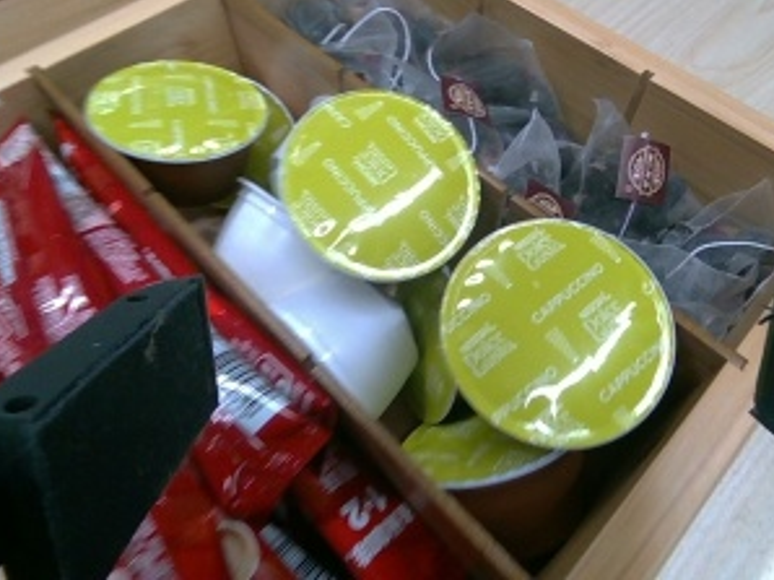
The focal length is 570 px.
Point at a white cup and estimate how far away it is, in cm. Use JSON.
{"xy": [315, 303], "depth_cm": 15.9}
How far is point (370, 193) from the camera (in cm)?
14.6
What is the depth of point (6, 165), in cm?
16.9
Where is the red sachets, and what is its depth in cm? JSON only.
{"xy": [42, 253], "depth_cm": 13.4}
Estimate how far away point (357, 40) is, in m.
0.205
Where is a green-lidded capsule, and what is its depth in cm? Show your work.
Location: (559, 316)
Edge pixels: (440, 334), (674, 334)
Size in pixels = 674 - 440 = 234 px
Real size ≈ 5.3 cm
Distance from the camera = focal length × real size / size in pixels = 570 × 5.3 / 234 = 12.9 cm
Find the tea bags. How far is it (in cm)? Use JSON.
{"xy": [611, 183], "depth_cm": 18.7}
